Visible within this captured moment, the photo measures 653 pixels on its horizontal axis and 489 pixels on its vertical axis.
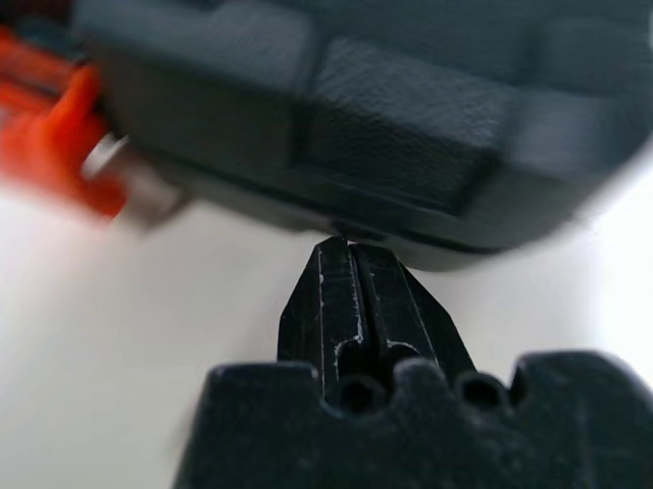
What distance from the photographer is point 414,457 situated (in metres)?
0.048

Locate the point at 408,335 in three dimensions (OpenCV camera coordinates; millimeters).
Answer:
(14, 15, 65)

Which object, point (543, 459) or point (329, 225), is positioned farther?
point (329, 225)

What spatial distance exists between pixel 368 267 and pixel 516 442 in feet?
0.122

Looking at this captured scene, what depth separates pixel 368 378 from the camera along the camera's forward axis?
63mm

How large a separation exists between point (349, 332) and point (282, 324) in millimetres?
14

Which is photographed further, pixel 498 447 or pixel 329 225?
pixel 329 225

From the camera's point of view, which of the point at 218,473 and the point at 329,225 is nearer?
the point at 218,473

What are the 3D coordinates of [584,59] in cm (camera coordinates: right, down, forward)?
(4.2, -3.0, 6.4)

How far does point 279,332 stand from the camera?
71 millimetres

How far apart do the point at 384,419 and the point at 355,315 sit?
0.017m

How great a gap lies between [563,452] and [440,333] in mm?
23

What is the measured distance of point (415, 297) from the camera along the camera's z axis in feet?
0.234

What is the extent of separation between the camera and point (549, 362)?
64mm

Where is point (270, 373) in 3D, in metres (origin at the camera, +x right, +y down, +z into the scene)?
(-0.008, 0.020, 0.061)

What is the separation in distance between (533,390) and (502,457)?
1.6 centimetres

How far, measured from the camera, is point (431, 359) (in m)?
0.063

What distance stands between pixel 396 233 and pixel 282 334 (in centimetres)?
3.1

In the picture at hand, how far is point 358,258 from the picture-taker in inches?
3.17

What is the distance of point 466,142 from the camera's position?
5.9cm

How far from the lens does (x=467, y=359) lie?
0.210 feet
